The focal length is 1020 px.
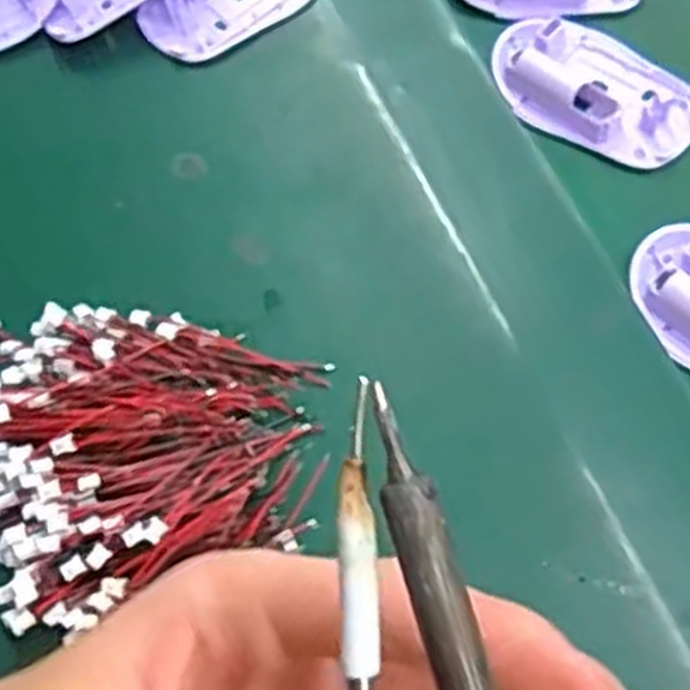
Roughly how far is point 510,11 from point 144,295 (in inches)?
8.70

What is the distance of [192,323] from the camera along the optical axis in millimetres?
397

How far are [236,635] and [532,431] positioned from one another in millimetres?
187

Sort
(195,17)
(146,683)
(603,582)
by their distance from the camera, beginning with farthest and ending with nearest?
(195,17) → (603,582) → (146,683)

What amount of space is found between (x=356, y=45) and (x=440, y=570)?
1.196ft

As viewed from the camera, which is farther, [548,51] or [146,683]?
[548,51]

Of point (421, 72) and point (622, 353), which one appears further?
point (421, 72)

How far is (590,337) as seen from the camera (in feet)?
1.251

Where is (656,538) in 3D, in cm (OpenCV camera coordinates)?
(10.5, 6.5, 34.2)

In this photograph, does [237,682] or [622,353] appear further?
[622,353]

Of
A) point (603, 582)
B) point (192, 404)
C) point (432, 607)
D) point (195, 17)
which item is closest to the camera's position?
point (432, 607)

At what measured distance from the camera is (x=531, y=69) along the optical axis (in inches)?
17.24

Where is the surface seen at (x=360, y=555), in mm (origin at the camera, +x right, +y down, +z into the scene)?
(2, 29, 145)

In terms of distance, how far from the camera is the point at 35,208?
1.436 feet

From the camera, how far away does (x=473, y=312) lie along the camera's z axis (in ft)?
1.287

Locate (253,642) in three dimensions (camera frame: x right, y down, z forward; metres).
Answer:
(-0.017, 0.057, 0.199)

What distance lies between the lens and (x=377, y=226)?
0.415m

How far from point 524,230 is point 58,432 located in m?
0.194

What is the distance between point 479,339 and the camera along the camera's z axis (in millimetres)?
385

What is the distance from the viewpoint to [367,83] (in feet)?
1.467

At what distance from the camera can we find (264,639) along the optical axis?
0.654ft

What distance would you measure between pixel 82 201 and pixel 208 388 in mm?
114

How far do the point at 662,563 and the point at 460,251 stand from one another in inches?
5.59
